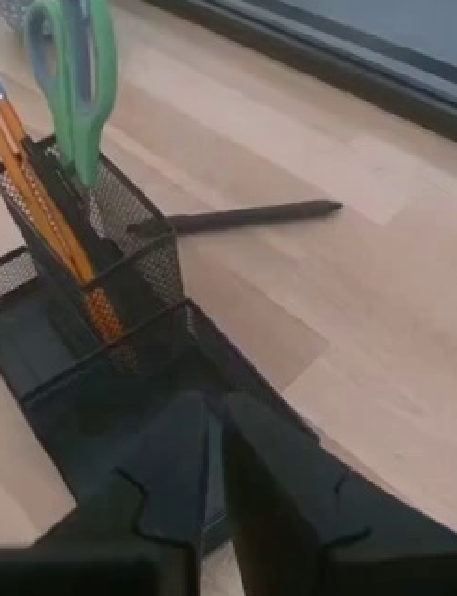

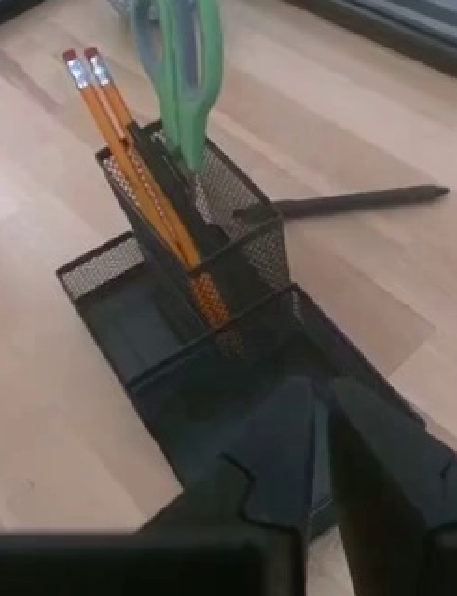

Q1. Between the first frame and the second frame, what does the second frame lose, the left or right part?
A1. right

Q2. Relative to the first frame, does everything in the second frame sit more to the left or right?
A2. right

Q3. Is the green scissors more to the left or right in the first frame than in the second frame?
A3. left

